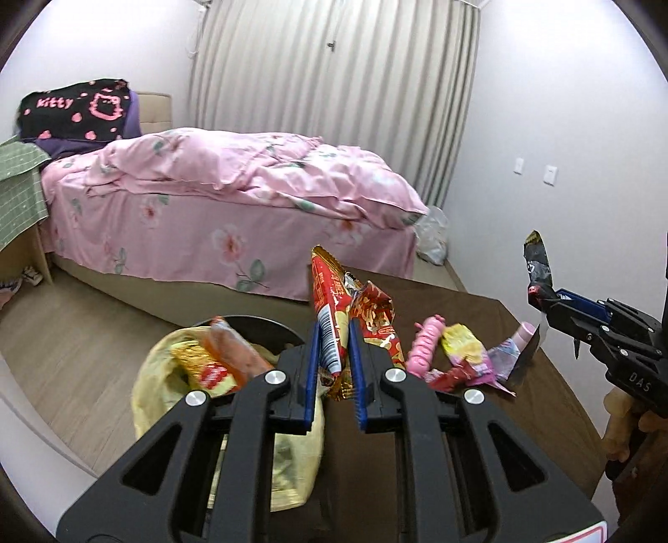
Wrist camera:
| dist the point at (254, 128) to the red scrap @ (449, 374) | 251.2 centimetres |
| further back: the pale yellow bag @ (158, 376) or the pink cylinder @ (526, 332) | the pink cylinder |
| the red-and-yellow snack packet @ (208, 368) distance from the pink ribbed bottle @ (426, 347) | 29.0 centimetres |
| distance from camera to the round black bin @ (266, 326) | 37.4 centimetres |
| straight-line distance the pale yellow bag @ (158, 376) to the round black bin @ (266, 326) | 18.3 centimetres |
| d(the bed @ (233, 206), the orange wrapper @ (237, 347)) | 44.3 centimetres |
